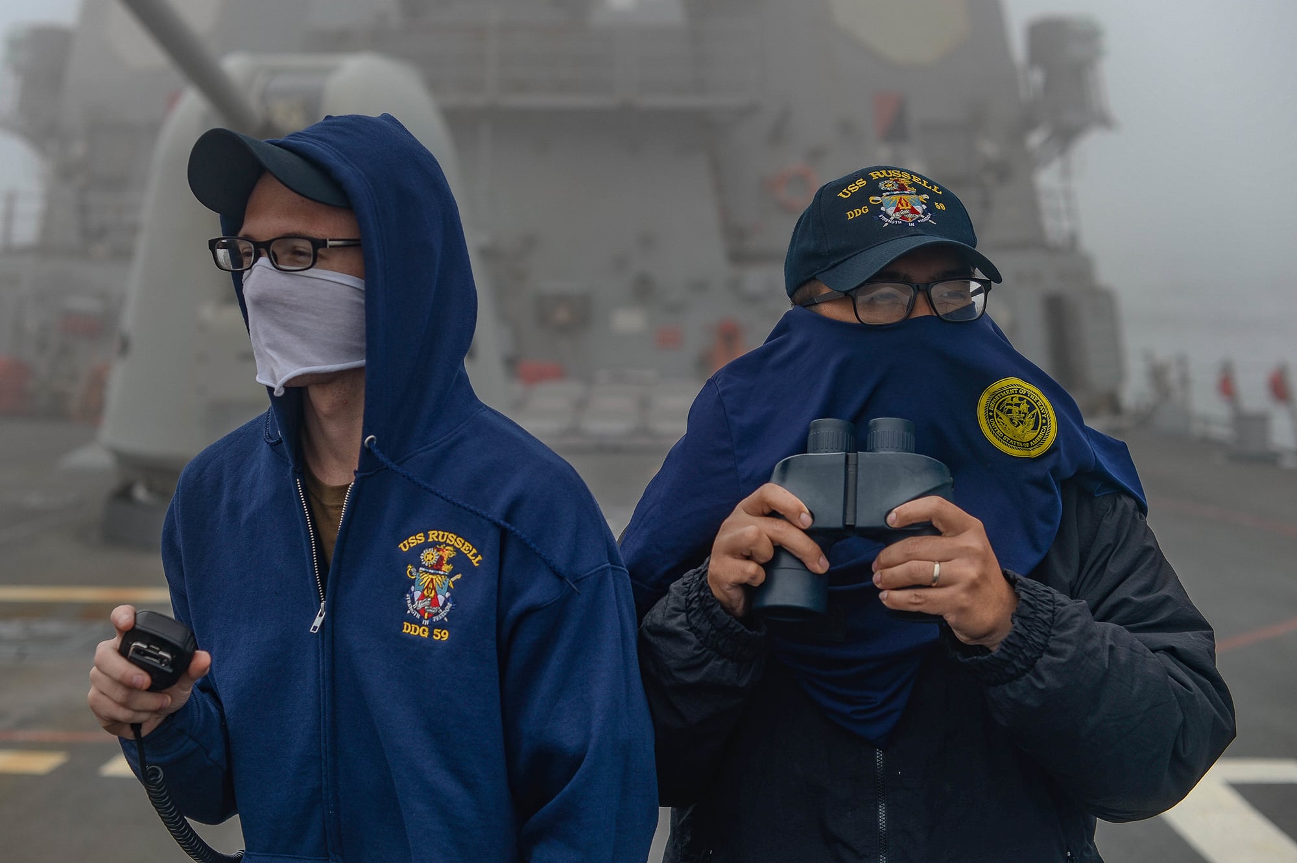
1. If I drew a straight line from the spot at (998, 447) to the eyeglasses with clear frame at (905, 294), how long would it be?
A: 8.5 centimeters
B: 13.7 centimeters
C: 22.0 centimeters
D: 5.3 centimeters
B
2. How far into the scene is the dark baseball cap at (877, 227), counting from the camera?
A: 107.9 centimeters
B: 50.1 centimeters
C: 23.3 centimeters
A
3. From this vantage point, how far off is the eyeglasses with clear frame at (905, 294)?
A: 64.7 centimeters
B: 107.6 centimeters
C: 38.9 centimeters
B
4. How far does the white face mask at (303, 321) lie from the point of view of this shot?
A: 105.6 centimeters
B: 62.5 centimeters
A
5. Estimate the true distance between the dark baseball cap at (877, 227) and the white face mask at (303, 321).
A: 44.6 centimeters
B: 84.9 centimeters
A
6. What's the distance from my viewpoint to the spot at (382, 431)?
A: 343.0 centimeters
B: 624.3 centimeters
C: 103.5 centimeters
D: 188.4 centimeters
C
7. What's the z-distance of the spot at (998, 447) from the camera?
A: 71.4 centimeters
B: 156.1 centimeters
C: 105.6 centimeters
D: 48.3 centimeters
C
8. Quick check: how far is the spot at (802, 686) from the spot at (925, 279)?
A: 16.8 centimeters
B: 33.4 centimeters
B
